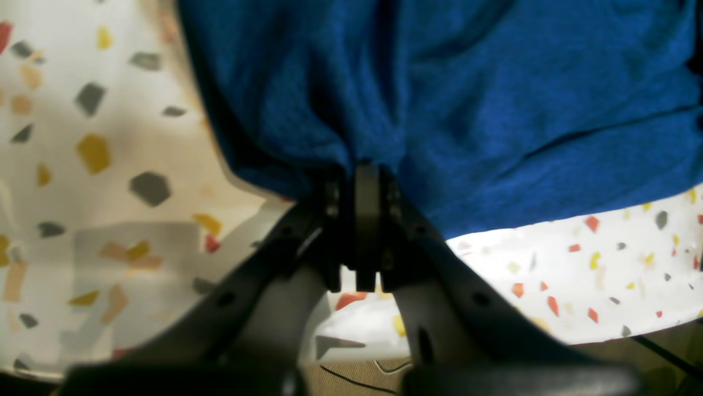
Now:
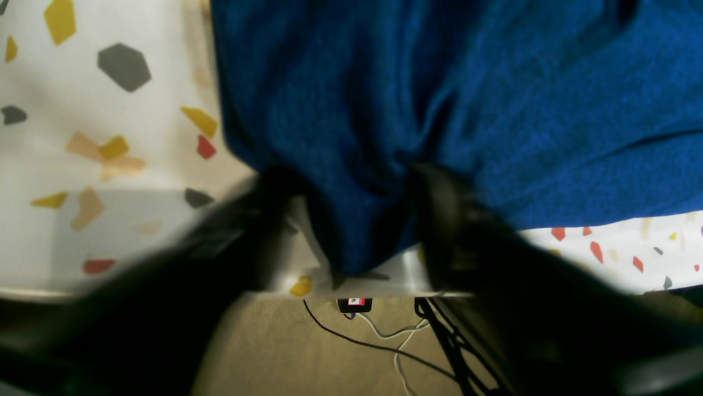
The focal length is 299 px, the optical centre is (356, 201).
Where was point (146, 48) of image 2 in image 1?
[168, 173]
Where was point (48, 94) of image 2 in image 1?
[86, 212]
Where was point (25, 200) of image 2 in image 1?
[63, 300]
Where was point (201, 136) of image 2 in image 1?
[208, 235]
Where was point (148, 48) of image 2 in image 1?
[170, 172]
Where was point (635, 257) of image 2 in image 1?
[590, 309]
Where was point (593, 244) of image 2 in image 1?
[550, 299]
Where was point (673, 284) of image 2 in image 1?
[632, 331]
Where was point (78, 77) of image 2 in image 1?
[111, 198]
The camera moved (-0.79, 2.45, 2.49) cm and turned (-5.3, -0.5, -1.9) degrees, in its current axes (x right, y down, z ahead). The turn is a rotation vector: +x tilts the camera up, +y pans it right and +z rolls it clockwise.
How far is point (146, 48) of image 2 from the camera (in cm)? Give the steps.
Match in image 1: (168, 173)
Lens distortion: small
With the camera's turn undone = (168, 173) rotated by (5.3, 0.5, 1.9) degrees = (171, 139)
Disparity in y = 139 - 48 = 91 px
Pixels from centre = 139 - 201 = -62 px
Depth = (focal length * move down - pixels from centre * move ahead) / disparity = (299 * 2.45 - (-62) * 2.49) / 91 = (732.55 - (-154.38)) / 91 = 886.93 / 91 = 9.7 cm
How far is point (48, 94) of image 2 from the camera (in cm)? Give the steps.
Match in image 1: (86, 212)
Lens distortion: too large to triangulate
Depth by eye ≈ 9.4 cm
